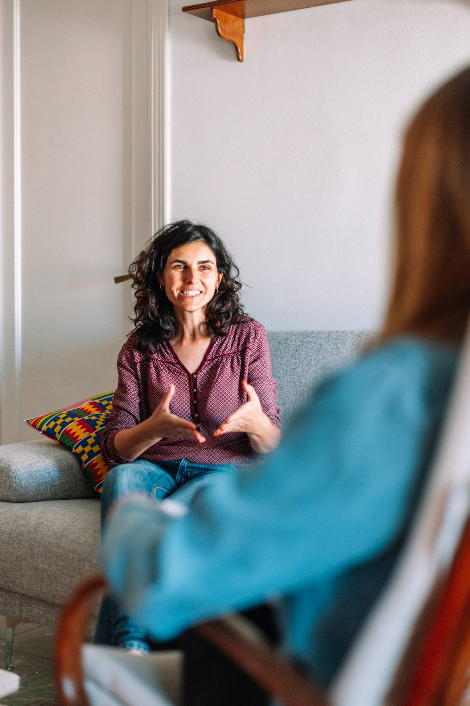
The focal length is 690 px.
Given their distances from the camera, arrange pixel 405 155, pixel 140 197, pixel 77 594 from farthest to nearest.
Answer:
pixel 140 197 > pixel 77 594 > pixel 405 155

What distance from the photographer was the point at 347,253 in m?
2.37

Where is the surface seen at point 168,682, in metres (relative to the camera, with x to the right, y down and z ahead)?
(-0.08, 0.42, 0.88)

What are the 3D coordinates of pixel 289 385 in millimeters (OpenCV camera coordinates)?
(172, 102, 2160)

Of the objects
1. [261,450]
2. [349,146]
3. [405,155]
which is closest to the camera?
[405,155]

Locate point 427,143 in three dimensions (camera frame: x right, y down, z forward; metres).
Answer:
(0.18, -0.20, 0.65)

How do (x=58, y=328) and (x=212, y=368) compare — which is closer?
(x=212, y=368)

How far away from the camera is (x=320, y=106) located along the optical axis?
2381 mm

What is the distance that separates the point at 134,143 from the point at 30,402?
51.2 inches

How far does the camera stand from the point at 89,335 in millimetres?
3062

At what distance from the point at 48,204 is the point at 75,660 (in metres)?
2.66

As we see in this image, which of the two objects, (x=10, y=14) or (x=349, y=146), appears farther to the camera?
(x=10, y=14)

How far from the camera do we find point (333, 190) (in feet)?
7.79

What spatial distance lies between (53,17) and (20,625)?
249cm

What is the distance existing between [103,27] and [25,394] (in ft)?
5.47

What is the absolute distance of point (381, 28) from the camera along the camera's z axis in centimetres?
226

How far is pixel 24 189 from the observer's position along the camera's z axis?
3250 millimetres

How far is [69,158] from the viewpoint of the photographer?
121 inches

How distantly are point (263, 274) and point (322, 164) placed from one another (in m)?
0.44

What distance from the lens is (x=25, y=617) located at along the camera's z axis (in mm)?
1893

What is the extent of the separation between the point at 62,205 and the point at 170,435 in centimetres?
177

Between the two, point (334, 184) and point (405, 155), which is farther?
point (334, 184)

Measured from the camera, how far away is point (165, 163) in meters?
2.72
